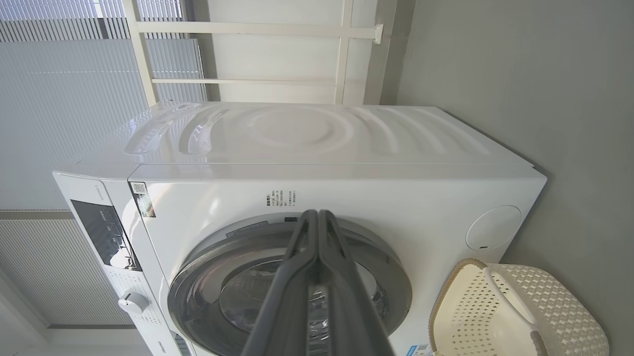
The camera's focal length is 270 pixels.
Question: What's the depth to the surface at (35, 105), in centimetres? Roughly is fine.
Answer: Approx. 110 centimetres

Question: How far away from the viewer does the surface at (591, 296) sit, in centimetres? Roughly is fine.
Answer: Approx. 38 centimetres

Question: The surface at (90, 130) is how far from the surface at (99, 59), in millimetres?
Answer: Approx. 342 millimetres

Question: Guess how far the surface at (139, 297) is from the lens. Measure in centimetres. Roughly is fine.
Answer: Approx. 48 centimetres

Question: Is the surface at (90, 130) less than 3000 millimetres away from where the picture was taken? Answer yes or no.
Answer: Yes

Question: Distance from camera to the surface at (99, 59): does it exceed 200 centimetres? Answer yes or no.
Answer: No

